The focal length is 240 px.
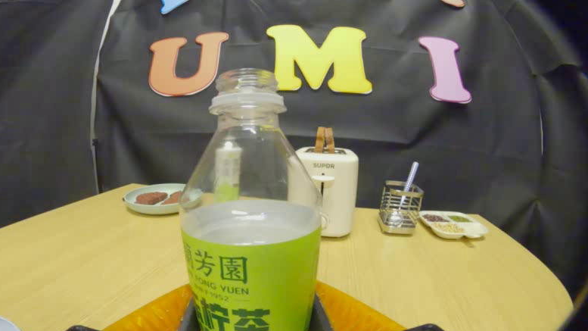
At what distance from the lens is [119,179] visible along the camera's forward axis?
31.94 inches

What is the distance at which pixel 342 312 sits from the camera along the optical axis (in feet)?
0.318

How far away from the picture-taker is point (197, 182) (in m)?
0.096

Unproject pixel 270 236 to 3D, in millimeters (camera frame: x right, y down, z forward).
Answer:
(-8, 30, 86)

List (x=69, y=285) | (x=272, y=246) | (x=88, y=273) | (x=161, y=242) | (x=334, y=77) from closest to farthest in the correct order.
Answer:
(x=272, y=246), (x=69, y=285), (x=88, y=273), (x=161, y=242), (x=334, y=77)

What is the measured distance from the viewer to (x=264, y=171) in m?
0.096

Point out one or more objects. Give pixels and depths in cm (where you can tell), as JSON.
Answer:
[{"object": "orange mat", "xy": [151, 322], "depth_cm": 7.1}, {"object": "wire utensil holder", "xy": [399, 209]}, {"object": "white toaster", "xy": [329, 188], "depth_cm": 44.0}, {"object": "small divided dish", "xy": [452, 223], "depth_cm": 46.9}, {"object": "wooden table", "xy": [83, 264], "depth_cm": 23.4}, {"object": "clear bottle", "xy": [250, 264]}]

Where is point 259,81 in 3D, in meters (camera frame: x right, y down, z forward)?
(-0.015, -0.045, 0.107)

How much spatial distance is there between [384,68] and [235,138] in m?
0.755

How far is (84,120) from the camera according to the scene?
0.740 meters

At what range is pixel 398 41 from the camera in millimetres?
665

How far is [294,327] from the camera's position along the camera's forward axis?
0.092 metres

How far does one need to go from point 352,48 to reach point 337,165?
1.717ft

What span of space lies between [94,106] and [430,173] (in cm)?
135.7

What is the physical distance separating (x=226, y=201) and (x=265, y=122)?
4.4 cm

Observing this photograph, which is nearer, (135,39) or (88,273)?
(88,273)

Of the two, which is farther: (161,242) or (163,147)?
(163,147)

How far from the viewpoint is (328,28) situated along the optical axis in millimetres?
695
